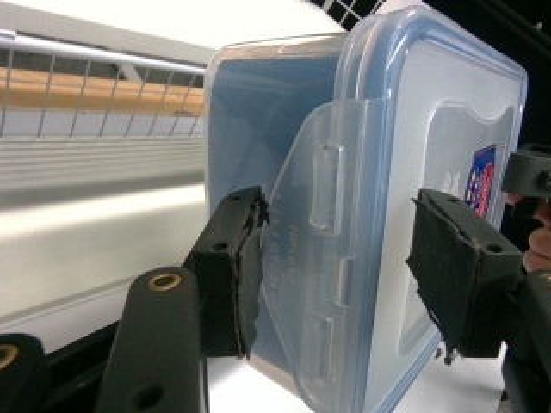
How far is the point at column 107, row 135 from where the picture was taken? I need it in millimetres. 379 millimetres
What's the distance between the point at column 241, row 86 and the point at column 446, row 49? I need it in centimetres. 7.3 centimetres
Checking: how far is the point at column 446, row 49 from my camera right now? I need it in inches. 4.9 inches
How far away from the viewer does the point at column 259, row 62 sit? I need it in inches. 4.8 inches
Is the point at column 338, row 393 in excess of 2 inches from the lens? yes
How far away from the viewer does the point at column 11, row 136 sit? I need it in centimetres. 32.2 centimetres
